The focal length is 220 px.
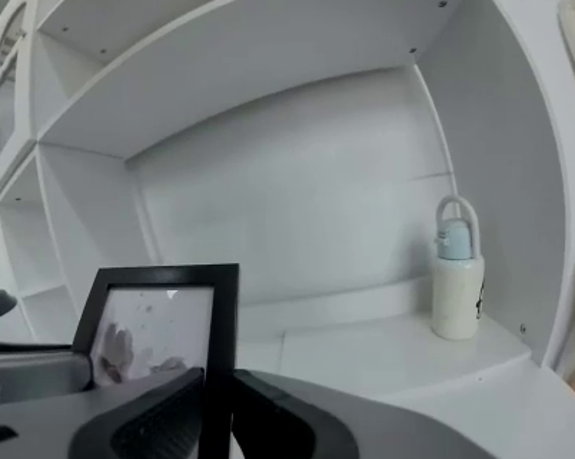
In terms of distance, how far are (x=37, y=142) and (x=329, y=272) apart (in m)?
0.605

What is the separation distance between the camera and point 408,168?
437 mm

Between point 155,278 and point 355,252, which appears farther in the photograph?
point 355,252

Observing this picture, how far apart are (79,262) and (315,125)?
50.9 cm

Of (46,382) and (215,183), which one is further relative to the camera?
(215,183)

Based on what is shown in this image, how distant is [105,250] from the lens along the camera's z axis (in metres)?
0.310

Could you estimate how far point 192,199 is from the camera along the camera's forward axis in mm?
463

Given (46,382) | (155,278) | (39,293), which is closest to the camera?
(46,382)

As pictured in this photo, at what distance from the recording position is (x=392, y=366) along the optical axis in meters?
0.283

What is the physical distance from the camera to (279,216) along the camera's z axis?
458 millimetres

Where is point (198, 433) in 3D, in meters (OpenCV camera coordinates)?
(-0.039, 0.106, 0.075)

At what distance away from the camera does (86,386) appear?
6.8cm

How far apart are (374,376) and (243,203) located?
390 mm

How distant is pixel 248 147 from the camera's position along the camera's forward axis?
0.447m

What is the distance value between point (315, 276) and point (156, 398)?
16.68 inches

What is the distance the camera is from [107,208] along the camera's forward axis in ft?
1.126

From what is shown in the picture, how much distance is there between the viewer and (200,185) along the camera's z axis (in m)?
0.458

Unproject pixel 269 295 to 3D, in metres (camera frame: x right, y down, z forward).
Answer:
(-0.036, 0.145, 0.469)

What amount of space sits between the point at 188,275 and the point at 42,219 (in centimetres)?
60.3

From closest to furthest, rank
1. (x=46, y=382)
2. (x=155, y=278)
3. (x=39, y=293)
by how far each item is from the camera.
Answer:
(x=46, y=382) < (x=155, y=278) < (x=39, y=293)

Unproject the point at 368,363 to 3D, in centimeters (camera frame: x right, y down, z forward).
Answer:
(13.5, 19.6, 29.9)

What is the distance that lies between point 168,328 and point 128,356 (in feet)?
0.109

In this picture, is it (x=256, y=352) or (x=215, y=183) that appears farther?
(x=215, y=183)
